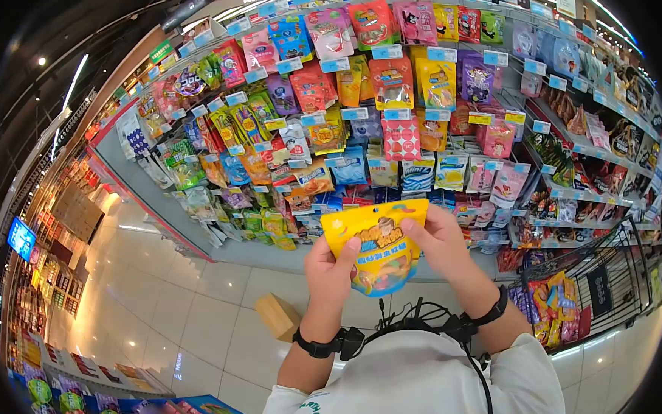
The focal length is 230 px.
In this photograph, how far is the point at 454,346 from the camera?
0.332 m

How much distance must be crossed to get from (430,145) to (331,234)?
0.710 metres

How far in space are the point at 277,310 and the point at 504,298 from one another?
121.3cm

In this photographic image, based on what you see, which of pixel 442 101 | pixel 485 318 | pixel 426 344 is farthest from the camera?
pixel 442 101

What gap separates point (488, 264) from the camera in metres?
1.245

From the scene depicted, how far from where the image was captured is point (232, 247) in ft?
5.999

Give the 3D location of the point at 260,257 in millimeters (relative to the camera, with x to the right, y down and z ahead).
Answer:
(-553, 390, 1726)

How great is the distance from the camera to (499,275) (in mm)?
1160

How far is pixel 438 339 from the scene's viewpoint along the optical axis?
39.1cm

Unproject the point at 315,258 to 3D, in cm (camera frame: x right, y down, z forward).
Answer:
(-2.1, 6.9, 30.5)

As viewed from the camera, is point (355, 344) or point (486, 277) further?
point (355, 344)

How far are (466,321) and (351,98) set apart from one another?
72.8cm

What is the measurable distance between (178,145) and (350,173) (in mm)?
905

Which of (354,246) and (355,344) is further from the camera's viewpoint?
(355,344)

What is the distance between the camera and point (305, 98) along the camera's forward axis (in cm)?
72.1

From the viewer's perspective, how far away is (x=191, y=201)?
146.6 cm

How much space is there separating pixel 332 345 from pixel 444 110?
69.2 cm

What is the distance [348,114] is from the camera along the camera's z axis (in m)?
0.697

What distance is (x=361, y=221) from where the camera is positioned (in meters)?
0.284

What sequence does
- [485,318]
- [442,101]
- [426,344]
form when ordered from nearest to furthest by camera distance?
[485,318]
[426,344]
[442,101]

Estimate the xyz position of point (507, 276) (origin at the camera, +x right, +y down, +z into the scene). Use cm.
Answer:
(116.9, 43.3, 114.8)

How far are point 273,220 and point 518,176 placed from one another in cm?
136.3
